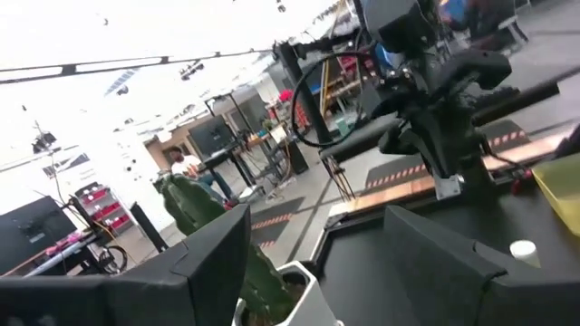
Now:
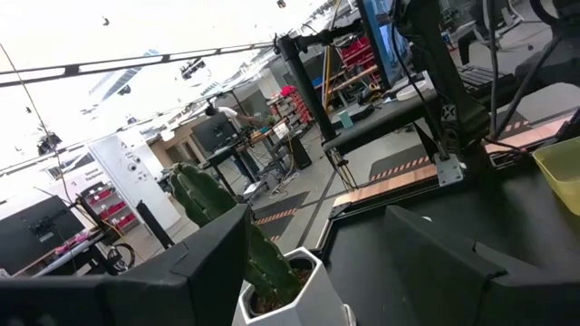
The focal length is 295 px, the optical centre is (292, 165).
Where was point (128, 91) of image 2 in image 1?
[125, 91]
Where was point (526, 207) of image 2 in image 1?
[525, 225]
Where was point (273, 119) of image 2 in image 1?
[270, 123]
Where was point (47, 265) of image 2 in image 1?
[38, 266]
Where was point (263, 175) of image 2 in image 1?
[259, 179]
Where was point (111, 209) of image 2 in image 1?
[105, 210]
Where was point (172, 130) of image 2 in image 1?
[169, 132]
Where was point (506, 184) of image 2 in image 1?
[504, 200]
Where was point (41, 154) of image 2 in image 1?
[35, 152]
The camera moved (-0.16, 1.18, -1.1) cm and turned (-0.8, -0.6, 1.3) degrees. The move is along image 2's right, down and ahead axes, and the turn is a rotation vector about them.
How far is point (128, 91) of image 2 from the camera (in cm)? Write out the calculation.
Same point in image 1: (125, 91)
Lens distortion: small
Without the rotation = (125, 91) rotated by (0.8, 0.6, -1.3) degrees = (127, 91)
Parallax in x = 127 - 128 = -1 px, too small to triangulate
Depth ~ 490.8 cm
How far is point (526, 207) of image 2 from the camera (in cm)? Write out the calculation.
Same point in image 1: (525, 225)
Lens distortion: small
Without the rotation = (525, 225) rotated by (0.8, 0.6, -1.3) degrees = (531, 216)
Parallax in y = 216 - 207 = 9 px, too small to triangulate
Depth ~ 48.5 cm
